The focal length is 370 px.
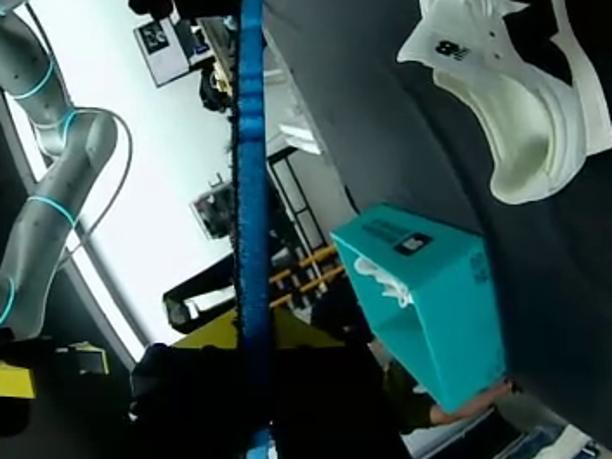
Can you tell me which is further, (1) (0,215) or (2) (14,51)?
(1) (0,215)

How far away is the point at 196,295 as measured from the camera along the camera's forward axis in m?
2.487

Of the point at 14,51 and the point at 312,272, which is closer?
the point at 14,51

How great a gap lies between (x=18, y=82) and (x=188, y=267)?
119.82 inches

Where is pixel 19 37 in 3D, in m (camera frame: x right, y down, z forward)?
(-0.402, -0.259, 0.345)

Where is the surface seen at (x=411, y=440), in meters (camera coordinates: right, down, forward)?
(0.901, 1.751, 2.559)

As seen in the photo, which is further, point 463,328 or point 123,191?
point 123,191

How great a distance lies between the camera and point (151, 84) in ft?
9.355

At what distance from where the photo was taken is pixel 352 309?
2.002 m

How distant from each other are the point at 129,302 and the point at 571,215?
363.2 centimetres

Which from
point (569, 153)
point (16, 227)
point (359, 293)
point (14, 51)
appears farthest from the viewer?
point (359, 293)

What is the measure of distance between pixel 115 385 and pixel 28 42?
3617mm

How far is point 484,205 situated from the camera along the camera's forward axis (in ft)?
1.523

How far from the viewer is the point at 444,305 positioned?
1.654 feet

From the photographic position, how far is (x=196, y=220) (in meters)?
3.211

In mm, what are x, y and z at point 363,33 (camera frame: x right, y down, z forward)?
(98, -302, 513)

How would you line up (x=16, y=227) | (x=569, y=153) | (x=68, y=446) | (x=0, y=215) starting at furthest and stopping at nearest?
(x=0, y=215), (x=68, y=446), (x=16, y=227), (x=569, y=153)

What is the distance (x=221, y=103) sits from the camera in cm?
290.7

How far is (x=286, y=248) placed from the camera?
2996 millimetres

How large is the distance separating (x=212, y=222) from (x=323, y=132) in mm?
2121

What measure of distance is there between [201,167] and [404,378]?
7.829 ft

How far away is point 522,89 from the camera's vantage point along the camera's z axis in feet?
0.739

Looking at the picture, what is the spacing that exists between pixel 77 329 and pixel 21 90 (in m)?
3.212
